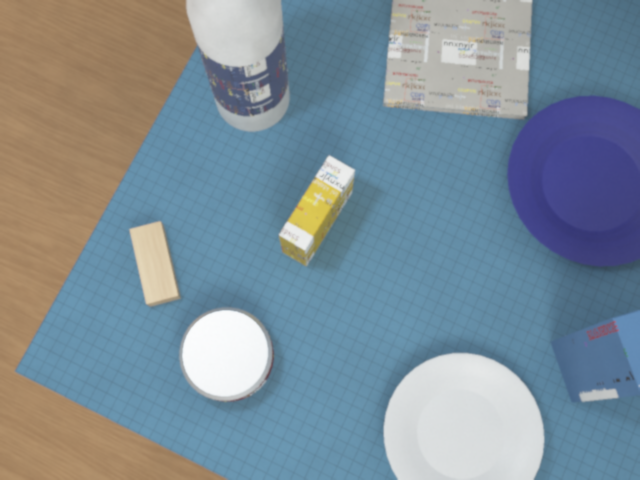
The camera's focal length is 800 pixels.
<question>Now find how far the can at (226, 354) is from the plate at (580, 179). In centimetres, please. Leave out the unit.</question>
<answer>38.9</answer>
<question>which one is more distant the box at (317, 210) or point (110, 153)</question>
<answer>point (110, 153)</answer>
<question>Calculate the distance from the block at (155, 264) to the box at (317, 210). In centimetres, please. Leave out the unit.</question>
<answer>17.0</answer>
